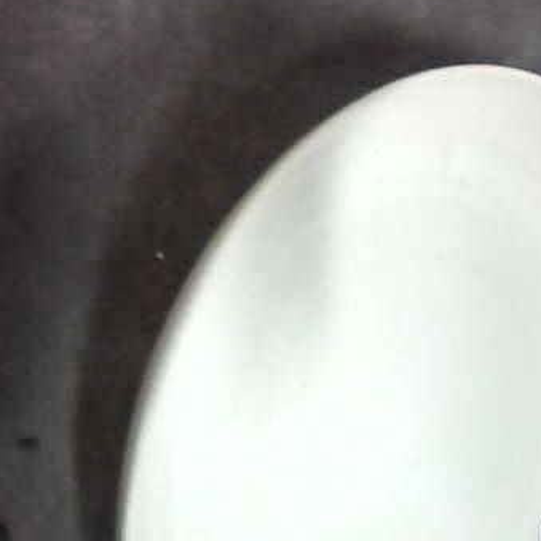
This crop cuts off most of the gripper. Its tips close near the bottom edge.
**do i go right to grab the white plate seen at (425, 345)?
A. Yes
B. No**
A.

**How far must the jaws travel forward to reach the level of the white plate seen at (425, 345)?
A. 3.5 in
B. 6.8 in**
A.

